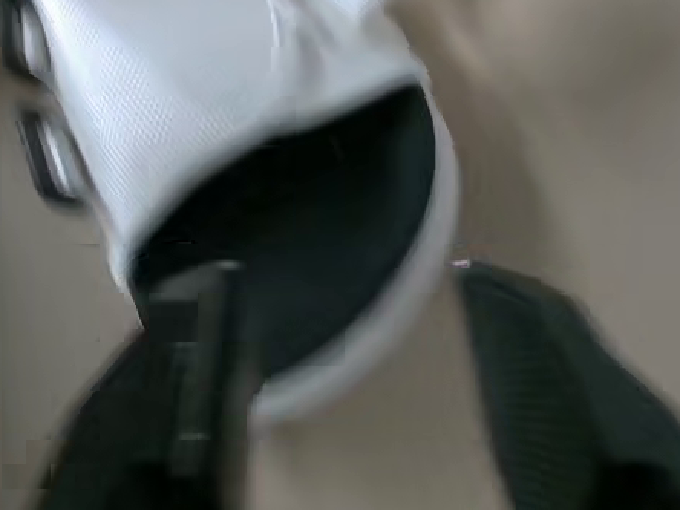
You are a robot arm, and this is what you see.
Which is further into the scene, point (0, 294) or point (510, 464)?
That's point (0, 294).
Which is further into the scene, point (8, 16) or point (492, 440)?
That's point (8, 16).
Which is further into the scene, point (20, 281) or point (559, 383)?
That's point (20, 281).
